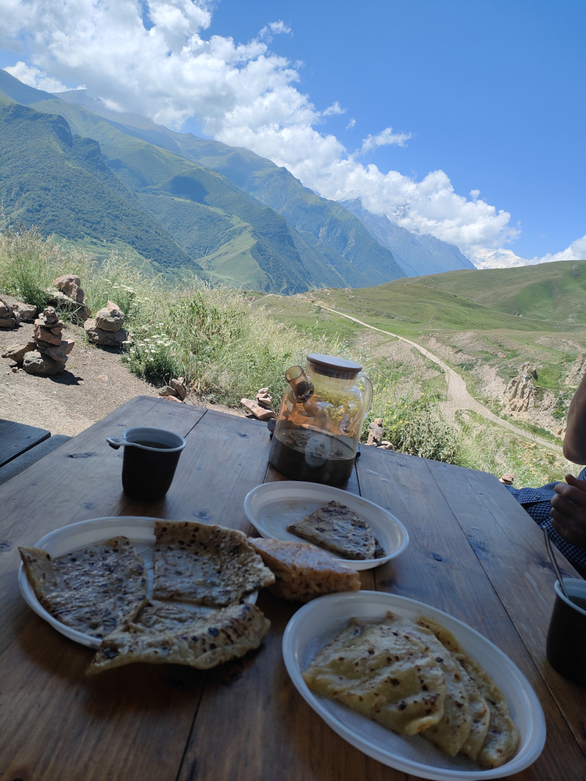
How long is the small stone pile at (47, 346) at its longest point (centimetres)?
End to end, the small stone pile at (47, 346) spans about 28.4 centimetres.

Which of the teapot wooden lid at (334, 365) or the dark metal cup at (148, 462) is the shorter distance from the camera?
Looking at the teapot wooden lid at (334, 365) and the dark metal cup at (148, 462), what sits nearer the lens is the dark metal cup.

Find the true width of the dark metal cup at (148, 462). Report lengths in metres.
The span of the dark metal cup at (148, 462) from edge to edge is 0.084 metres.

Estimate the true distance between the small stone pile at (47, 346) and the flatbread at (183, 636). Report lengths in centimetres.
Between the small stone pile at (47, 346) and the flatbread at (183, 636), the distance is 214.3 centimetres.

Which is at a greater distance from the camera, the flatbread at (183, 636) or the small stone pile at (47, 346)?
Out of the flatbread at (183, 636) and the small stone pile at (47, 346), the one further from the camera is the small stone pile.

